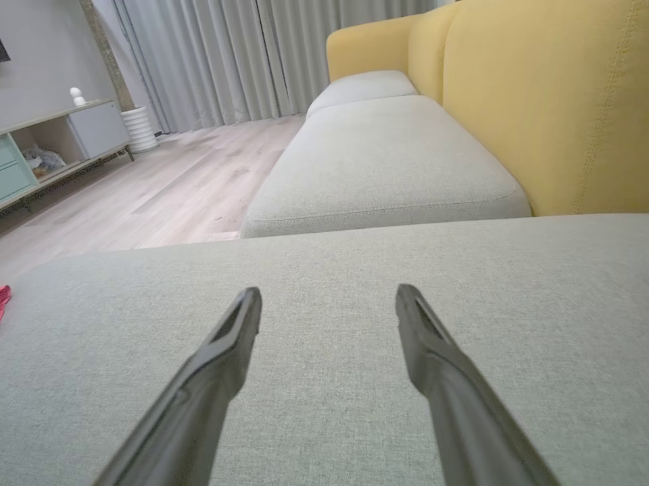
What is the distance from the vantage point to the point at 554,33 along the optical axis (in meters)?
0.561

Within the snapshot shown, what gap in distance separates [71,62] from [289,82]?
188.9 cm

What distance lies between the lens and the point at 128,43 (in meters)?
3.478

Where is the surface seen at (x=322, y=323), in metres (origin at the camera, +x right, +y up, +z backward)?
(-0.002, -0.075, -0.305)

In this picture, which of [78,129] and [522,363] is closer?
[522,363]

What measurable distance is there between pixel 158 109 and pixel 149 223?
271.5cm

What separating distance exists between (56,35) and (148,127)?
2.966 ft

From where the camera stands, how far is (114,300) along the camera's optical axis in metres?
0.400

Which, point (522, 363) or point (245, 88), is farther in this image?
point (245, 88)

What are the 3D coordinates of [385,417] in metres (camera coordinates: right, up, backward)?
(0.042, -0.122, -0.222)

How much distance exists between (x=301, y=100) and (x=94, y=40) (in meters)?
1.915

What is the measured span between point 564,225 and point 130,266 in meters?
0.589

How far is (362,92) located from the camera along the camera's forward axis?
178.4 cm

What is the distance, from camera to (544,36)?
589mm

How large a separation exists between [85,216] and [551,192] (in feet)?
7.232

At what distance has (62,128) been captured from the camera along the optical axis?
2351 mm

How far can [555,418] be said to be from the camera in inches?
8.05

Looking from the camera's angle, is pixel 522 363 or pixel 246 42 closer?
pixel 522 363

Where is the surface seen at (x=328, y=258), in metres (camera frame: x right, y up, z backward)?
(0.005, -0.019, -0.408)

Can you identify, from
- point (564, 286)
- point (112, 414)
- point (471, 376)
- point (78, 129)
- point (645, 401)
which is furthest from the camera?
point (78, 129)

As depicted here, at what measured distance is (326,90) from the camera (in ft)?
7.036

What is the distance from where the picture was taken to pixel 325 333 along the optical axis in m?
0.295

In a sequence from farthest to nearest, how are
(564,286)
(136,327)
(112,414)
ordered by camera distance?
(136,327) > (564,286) > (112,414)
